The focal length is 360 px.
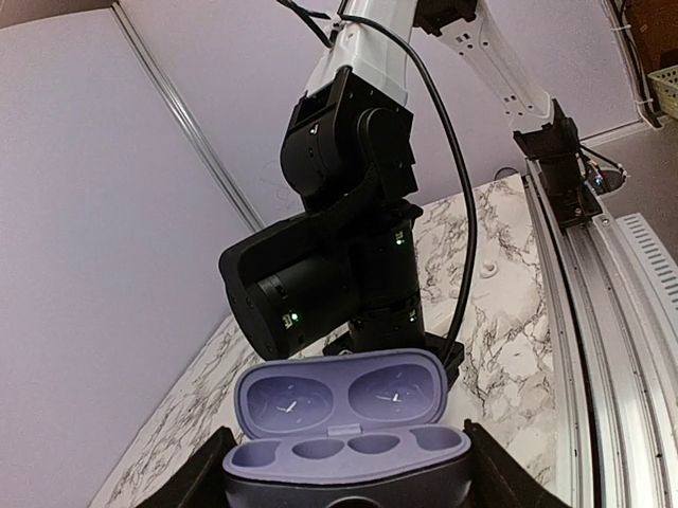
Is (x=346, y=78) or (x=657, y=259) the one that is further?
(x=657, y=259)

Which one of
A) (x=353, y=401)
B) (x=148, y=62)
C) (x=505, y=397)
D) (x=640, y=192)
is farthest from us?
(x=148, y=62)

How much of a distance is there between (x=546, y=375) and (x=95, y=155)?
906 mm

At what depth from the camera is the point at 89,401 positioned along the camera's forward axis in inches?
20.58

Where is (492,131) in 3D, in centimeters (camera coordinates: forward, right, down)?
(67.4, 30.7, -27.2)

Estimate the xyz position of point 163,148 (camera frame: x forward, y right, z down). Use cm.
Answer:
(82.2, -47.5, -29.5)

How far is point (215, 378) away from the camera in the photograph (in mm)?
611

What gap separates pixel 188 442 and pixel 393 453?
0.535 m

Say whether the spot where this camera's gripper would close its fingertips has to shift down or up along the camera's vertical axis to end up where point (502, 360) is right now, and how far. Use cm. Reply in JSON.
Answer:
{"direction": "down", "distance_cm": 4.6}

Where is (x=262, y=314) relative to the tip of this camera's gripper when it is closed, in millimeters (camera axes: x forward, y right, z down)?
(83, -43, -26)

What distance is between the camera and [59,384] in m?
0.485

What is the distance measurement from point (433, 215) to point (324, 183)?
518 mm

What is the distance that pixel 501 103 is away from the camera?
39.7 cm

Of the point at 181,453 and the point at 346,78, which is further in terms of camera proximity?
the point at 181,453

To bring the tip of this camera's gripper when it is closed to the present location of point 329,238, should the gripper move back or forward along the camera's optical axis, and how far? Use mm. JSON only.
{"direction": "forward", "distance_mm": 109}

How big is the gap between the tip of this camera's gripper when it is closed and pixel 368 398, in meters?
0.018

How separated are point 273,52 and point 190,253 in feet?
1.713

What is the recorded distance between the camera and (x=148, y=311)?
69.2 cm

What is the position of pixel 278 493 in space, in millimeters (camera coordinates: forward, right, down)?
(67, -15, 52)

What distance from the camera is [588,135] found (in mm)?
593

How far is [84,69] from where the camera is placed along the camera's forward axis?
0.637m

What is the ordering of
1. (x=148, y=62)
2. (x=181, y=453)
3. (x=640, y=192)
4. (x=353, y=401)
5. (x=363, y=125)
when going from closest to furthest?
(x=353, y=401) < (x=363, y=125) < (x=640, y=192) < (x=181, y=453) < (x=148, y=62)

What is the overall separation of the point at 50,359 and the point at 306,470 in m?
0.685

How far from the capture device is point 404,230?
0.227 meters

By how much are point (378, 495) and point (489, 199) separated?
636 millimetres

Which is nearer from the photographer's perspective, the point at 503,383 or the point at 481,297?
the point at 503,383

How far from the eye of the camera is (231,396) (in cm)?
53.2
